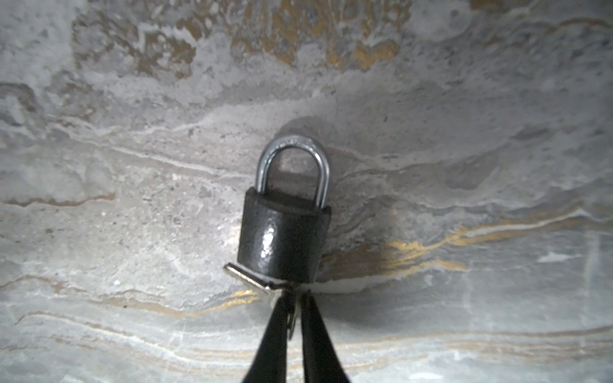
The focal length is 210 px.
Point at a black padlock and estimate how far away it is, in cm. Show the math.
Location: (286, 222)
Edge pixels: (273, 277), (303, 136)
Size in the image = √((303 - 273)² + (277 - 136)²) = 144 px
Actual size ≈ 5.0 cm
Depth = focal length · actual size / size in the image = 210 · 5.0 / 144 = 7.3 cm
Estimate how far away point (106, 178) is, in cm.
9.6
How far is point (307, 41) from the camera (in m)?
0.070
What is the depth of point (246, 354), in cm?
11.2
